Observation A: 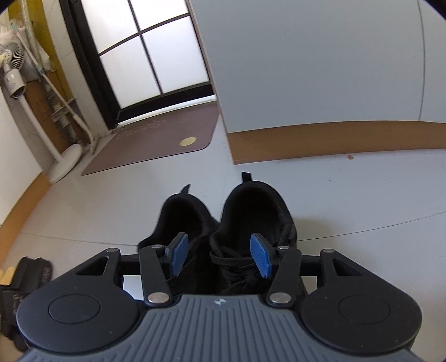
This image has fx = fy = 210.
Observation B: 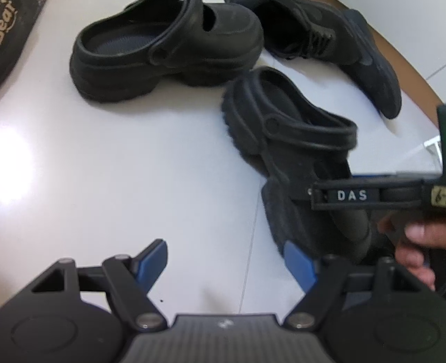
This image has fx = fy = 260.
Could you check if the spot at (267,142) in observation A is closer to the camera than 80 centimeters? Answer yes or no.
Yes
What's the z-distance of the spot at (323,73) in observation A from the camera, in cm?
Roughly 30.8 centimeters
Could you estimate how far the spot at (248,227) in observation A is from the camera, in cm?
Roughly 27.2 centimeters
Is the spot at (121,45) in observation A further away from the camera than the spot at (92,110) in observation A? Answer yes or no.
No
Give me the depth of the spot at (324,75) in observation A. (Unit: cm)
Roughly 31.1 centimeters
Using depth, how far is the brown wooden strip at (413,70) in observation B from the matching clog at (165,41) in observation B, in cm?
Roughly 75.1 centimeters
